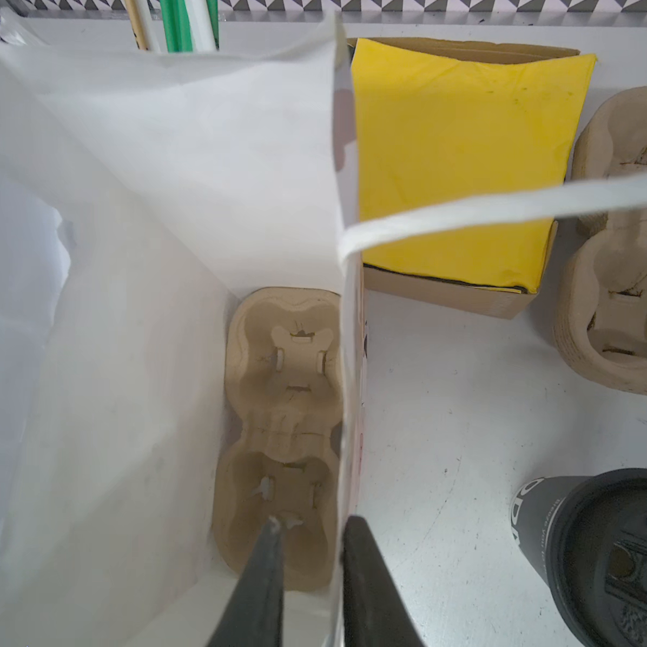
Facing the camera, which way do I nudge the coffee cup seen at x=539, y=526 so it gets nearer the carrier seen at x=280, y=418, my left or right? Right
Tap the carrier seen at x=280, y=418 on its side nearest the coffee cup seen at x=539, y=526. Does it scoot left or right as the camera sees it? Left
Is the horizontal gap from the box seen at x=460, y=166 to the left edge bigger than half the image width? Yes
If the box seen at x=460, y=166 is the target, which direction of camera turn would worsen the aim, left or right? Left
